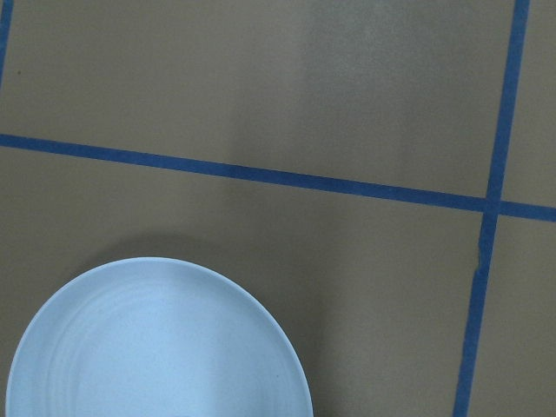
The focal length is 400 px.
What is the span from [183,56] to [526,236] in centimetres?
27.8

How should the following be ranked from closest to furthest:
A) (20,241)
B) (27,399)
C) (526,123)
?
(526,123) < (27,399) < (20,241)

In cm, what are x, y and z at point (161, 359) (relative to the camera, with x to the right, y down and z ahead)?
(-8.9, 11.5, 30.4)

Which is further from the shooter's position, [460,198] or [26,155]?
[26,155]

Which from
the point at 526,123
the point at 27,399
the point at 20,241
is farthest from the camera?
the point at 20,241

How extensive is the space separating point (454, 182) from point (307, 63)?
0.441ft

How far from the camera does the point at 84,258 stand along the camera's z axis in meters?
0.318

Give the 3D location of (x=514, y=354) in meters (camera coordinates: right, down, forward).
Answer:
(0.164, 0.103, 0.278)

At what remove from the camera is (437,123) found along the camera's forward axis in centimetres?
28.2

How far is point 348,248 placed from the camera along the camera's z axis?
0.955ft

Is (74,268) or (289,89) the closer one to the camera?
(289,89)

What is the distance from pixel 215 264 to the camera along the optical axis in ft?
1.005

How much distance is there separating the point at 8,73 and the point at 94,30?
8.0cm

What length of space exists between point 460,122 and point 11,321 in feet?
1.253

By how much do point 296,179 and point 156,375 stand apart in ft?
0.599

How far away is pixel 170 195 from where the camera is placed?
0.307 metres

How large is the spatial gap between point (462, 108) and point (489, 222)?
0.082m

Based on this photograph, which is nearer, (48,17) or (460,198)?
(460,198)

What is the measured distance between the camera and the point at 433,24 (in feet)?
0.923

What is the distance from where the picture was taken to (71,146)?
0.315 meters

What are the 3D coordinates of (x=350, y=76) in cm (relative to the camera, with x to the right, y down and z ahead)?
(5.1, -9.4, 28.9)

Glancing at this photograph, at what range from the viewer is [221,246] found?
30.4 centimetres

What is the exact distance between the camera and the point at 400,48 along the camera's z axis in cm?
28.4
